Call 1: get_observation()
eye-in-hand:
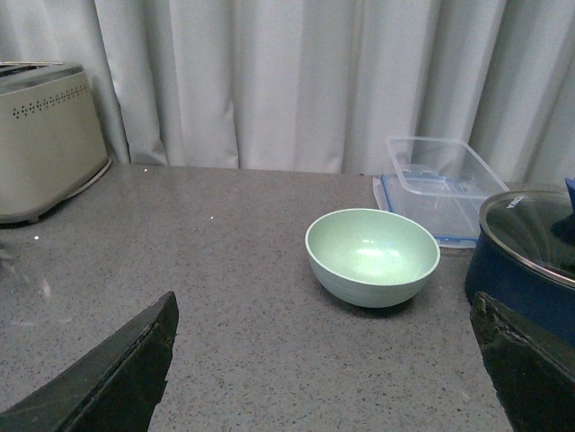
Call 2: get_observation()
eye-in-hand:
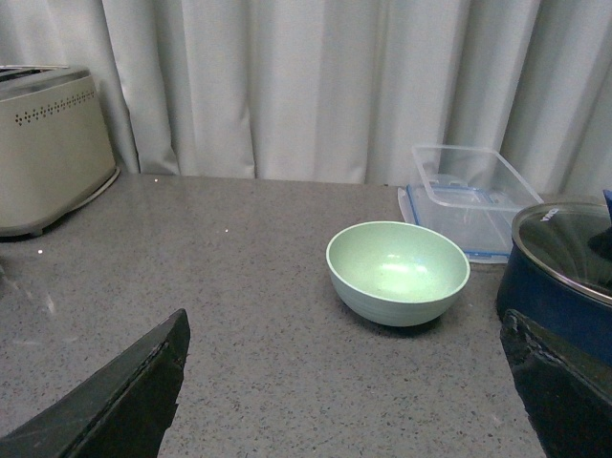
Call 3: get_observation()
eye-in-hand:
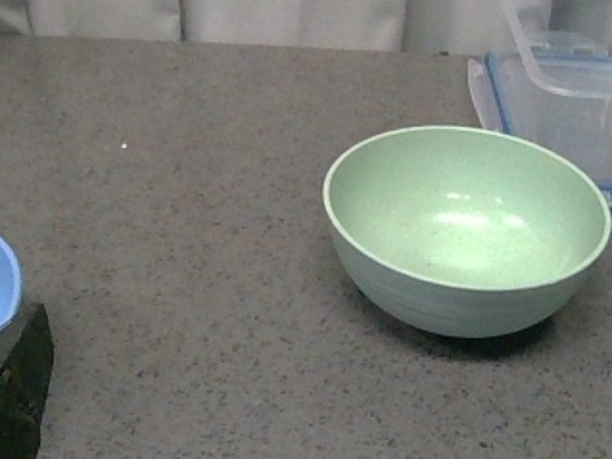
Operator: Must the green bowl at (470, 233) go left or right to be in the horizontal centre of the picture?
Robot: left
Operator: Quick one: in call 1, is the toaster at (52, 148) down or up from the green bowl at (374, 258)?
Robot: up
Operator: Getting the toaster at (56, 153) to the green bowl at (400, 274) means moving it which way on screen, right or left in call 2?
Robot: right
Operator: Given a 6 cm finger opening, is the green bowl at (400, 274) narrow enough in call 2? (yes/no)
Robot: no
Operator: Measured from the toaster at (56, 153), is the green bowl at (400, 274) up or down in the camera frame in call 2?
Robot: down
